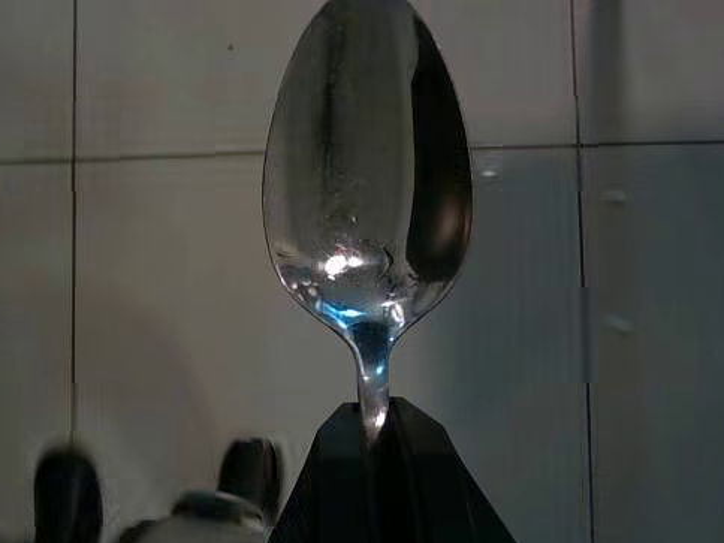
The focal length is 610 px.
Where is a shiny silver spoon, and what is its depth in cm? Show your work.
Position in the image: (365, 195)
Edges: (265, 222), (470, 222)
Span in pixels = 470 − 265 = 205 px
Actual span ≈ 3.9 cm
Distance = focal length × actual span / span in pixels = 610 × 3.9 / 205 = 11.6 cm
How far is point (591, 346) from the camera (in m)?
0.665
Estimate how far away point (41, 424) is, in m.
0.667
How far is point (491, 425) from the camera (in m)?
0.658
